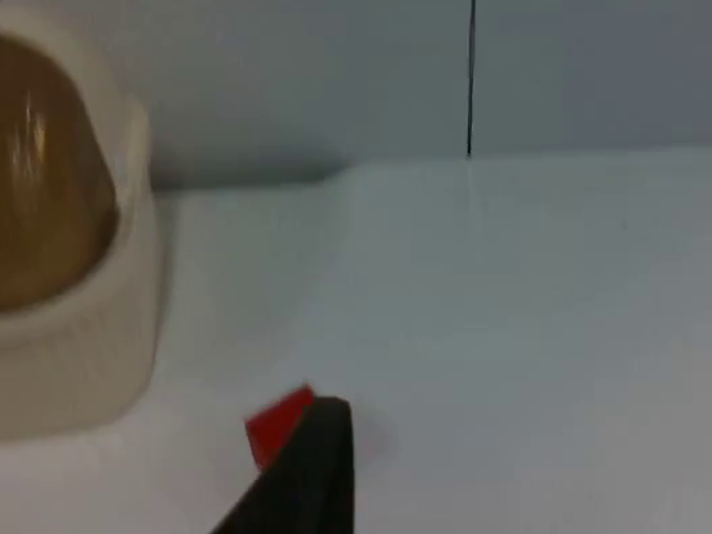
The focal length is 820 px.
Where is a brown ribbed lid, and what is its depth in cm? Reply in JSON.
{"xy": [34, 191], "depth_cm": 50.0}
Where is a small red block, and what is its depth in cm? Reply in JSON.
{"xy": [270, 428], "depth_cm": 49.8}
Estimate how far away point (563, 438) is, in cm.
55.0
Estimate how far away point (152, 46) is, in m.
0.734
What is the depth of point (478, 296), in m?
0.657
